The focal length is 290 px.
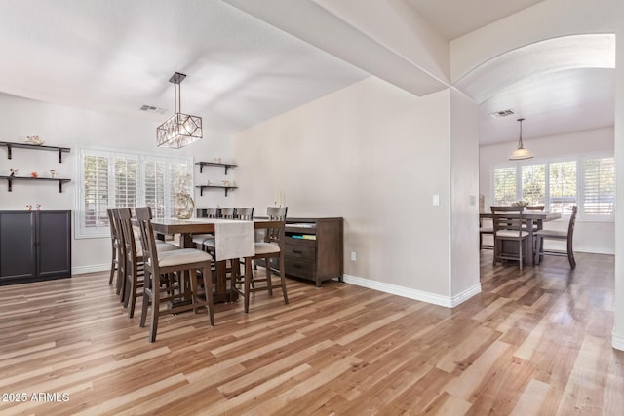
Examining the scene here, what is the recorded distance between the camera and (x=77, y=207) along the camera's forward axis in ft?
15.6

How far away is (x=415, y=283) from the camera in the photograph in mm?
3346

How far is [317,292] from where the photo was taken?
11.7ft

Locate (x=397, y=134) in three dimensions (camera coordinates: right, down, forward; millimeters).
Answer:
(1020, -874, 3521)

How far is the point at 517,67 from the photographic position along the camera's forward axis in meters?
2.90

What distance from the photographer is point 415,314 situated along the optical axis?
284 cm

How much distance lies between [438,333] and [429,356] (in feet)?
1.41

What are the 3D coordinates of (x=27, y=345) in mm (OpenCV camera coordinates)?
(-2140, 1035, 2217)

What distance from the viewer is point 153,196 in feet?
17.9

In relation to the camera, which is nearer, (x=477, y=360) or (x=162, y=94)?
(x=477, y=360)

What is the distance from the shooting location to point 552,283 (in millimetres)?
3859

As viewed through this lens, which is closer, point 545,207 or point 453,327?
point 453,327

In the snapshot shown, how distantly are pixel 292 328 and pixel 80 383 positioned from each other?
4.66ft

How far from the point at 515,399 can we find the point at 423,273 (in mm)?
1742

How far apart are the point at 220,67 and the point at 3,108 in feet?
11.6

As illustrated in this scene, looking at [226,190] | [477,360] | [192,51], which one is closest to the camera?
[477,360]

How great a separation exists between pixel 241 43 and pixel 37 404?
3.06 meters

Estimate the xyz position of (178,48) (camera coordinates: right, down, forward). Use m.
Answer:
(-1.33, -1.60, 2.95)

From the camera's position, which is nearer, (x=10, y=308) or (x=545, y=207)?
(x=10, y=308)

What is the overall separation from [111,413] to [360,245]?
3.01 meters

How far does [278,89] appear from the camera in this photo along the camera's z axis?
4.05 m

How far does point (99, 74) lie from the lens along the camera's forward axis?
354cm

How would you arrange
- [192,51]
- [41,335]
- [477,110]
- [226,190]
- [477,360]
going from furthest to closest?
[226,190] > [477,110] > [192,51] > [41,335] > [477,360]
